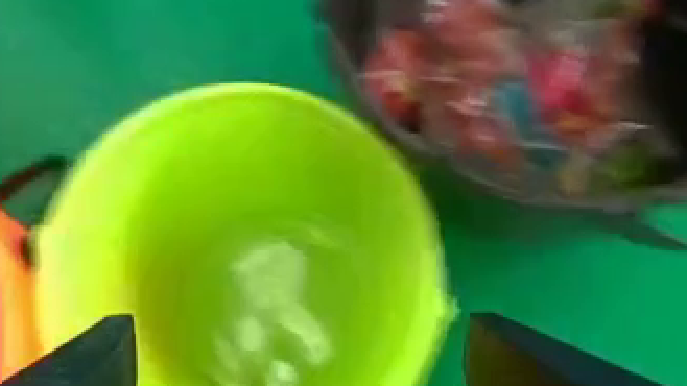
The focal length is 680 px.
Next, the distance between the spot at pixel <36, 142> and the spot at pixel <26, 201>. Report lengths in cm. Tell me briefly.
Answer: ~3.7 cm
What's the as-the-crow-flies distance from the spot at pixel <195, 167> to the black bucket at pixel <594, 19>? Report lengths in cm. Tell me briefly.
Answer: Estimated: 19.4 cm.
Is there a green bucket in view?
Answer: yes
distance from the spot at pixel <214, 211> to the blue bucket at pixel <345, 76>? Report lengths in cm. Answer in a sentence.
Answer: No blue bucket in view, so I can't say.
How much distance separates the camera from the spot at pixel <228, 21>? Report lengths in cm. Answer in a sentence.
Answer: It's about 40.2 cm away.
